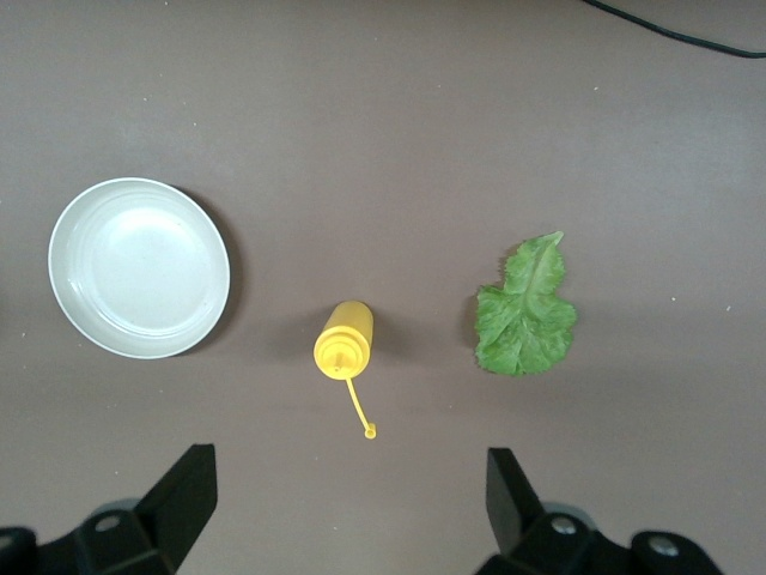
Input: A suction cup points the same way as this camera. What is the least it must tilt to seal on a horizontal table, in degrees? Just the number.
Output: 9
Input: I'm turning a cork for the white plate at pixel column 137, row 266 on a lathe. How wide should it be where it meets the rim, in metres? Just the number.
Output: 0.188
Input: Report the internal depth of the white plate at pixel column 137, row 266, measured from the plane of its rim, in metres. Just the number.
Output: 0.020
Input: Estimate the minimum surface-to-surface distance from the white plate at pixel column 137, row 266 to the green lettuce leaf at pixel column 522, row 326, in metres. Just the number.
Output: 0.275
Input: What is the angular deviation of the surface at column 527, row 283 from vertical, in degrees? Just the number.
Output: 76
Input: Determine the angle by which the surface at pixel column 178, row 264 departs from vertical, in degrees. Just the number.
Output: 89
